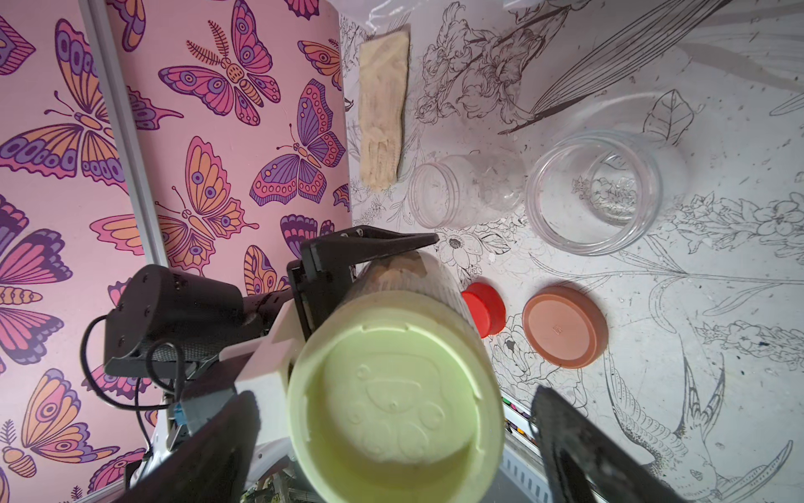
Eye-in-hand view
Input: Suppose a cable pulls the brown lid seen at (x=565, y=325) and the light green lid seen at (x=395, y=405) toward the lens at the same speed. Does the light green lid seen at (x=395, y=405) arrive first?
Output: yes
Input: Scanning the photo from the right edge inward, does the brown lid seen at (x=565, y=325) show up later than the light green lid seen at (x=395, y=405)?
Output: no
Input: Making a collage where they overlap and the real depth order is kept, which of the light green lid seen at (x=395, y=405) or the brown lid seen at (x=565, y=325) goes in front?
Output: the light green lid
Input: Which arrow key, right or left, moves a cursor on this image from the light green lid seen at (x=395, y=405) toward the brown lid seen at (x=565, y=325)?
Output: right
